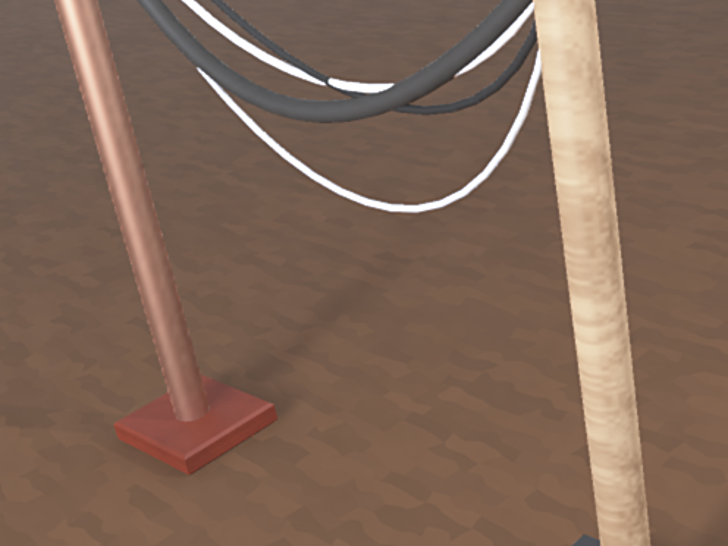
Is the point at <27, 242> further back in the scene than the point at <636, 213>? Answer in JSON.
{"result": true}
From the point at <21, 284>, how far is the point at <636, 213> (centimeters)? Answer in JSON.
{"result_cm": 55}
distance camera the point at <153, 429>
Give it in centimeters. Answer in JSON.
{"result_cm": 77}
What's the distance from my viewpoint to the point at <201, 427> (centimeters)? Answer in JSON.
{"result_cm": 76}
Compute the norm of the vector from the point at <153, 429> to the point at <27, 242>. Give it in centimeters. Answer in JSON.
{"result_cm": 47}
